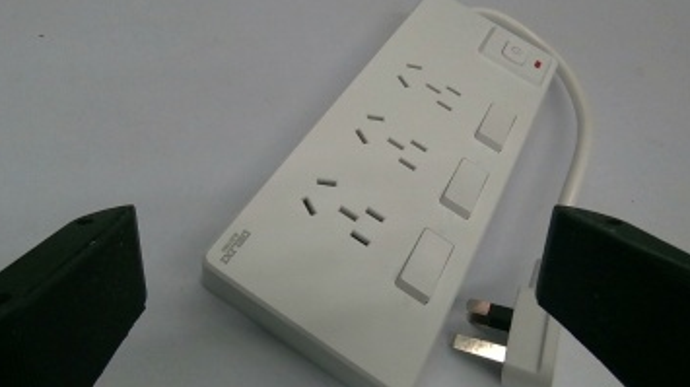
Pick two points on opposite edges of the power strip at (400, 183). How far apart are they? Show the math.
Physical span ≈ 8.4 cm
Endpoints: (316, 125), (481, 239)
Span in the image = √((481 - 316)² + (239 - 125)²) = 201 px
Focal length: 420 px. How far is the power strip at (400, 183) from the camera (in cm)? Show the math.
Distance = focal length · physical span / span in the image = 420 · 8.4 / 201 = 17.6 cm
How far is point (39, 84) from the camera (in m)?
0.196
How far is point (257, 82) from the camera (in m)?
0.222
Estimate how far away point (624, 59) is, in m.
0.294
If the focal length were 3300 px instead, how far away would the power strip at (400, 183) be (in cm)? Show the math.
Distance = focal length · physical span / span in the image = 3300 · 8.4 / 201 = 137.9 cm
